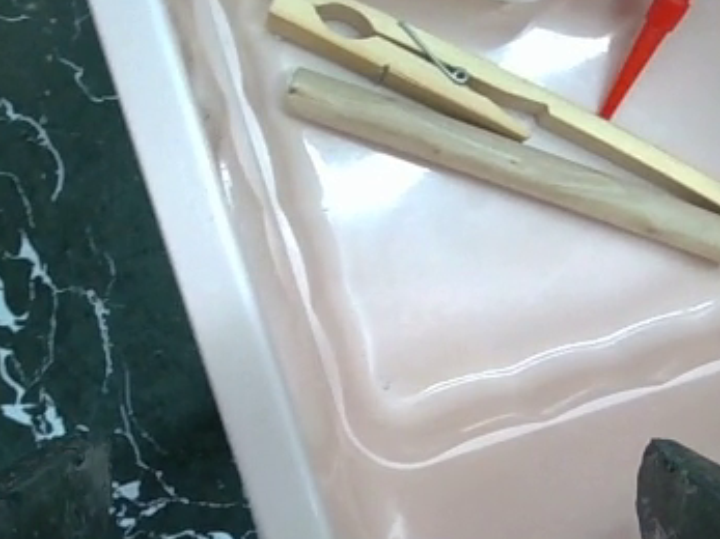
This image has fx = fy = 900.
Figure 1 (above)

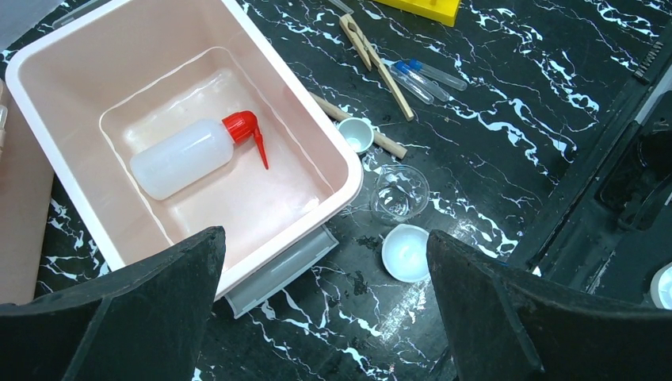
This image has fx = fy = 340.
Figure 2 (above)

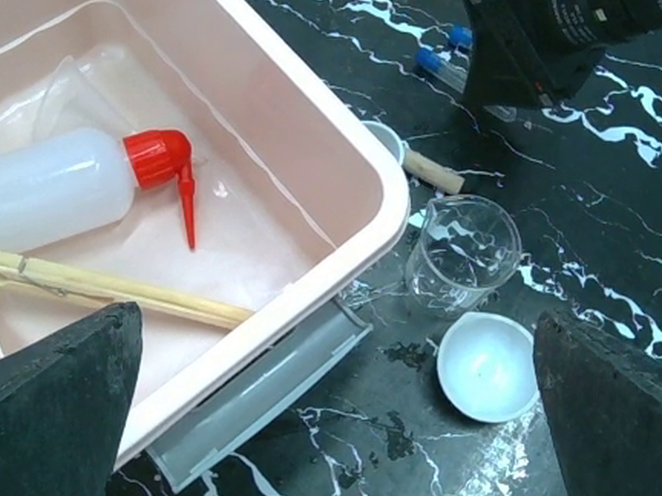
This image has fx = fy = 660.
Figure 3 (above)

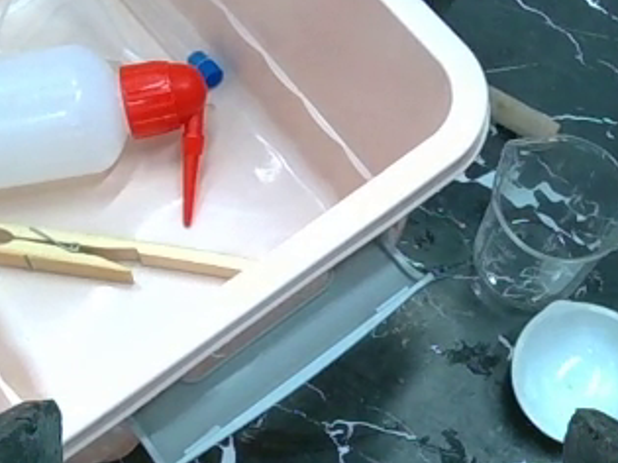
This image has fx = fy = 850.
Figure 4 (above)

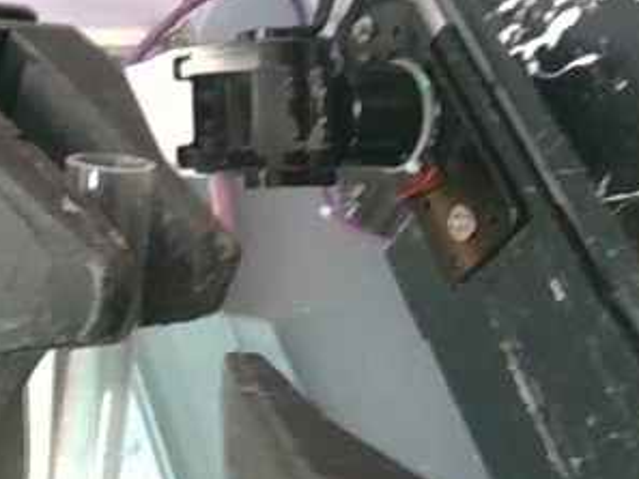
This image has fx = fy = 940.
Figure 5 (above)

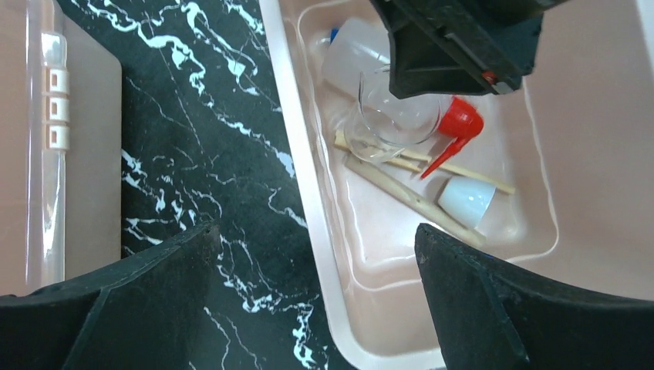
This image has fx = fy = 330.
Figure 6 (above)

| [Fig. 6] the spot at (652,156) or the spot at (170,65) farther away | The spot at (170,65) |
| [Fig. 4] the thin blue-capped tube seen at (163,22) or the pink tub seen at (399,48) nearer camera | The pink tub |
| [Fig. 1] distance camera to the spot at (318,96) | 11 in |
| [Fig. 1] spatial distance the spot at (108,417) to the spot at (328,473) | 6 in |
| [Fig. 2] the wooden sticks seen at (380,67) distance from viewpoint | 18 in |
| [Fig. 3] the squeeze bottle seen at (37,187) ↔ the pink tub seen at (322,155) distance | 7 in |
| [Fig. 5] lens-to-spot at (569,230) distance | 19 in |
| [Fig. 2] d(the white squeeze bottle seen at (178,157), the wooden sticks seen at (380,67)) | 11 in |
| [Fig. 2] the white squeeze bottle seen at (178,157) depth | 15 in |
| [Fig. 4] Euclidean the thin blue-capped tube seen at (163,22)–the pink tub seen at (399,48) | 8 in |
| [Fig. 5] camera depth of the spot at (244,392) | 5 in |
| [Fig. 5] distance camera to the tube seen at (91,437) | 6 in |
